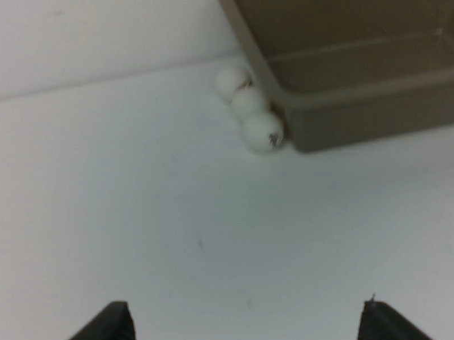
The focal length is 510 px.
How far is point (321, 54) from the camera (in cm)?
59.1
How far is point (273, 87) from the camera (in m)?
0.40
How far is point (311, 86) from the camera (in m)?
0.57
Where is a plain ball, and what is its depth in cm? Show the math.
Position in the image: (263, 133)
Edge pixels: (263, 112), (263, 153)
Span in pixels = 153 − 112 = 41 px
Actual span ≈ 3.9 cm
Distance = focal length × actual span / span in pixels = 510 × 3.9 / 41 = 48.5 cm
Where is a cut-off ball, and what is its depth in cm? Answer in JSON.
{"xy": [233, 79], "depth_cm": 52.3}
